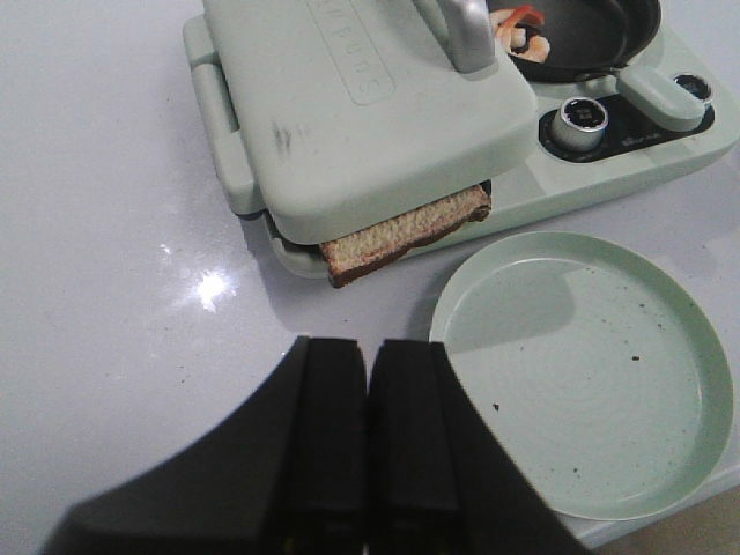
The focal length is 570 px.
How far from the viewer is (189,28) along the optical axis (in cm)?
40.9

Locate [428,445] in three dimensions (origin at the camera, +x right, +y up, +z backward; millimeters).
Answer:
(8, -27, -81)

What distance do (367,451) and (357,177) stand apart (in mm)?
233

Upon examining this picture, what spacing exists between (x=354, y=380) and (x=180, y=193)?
0.370 metres

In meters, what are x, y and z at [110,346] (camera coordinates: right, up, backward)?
(-0.169, -0.060, -0.372)

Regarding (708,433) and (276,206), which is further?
(708,433)

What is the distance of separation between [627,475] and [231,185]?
11.38 inches

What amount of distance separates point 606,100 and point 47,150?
16.70 inches

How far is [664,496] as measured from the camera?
33.1 cm

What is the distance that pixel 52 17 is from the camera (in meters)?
0.533

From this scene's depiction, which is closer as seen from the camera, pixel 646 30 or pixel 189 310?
pixel 189 310

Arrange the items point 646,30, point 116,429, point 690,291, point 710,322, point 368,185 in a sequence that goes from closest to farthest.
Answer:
point 368,185 → point 116,429 → point 710,322 → point 690,291 → point 646,30

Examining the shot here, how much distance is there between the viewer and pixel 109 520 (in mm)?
61

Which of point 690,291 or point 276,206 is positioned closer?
point 276,206

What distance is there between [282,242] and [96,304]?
0.474 ft

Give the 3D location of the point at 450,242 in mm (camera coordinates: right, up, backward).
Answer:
(54, 8, -386)

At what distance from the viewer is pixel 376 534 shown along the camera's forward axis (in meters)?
0.073

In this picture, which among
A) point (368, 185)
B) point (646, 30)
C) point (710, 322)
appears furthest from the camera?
point (646, 30)

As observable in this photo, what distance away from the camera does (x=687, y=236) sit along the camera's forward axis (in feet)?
1.423

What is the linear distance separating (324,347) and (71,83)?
480 mm

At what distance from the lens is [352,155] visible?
0.312m

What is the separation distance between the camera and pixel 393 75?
33.5cm

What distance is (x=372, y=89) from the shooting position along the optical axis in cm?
33.3
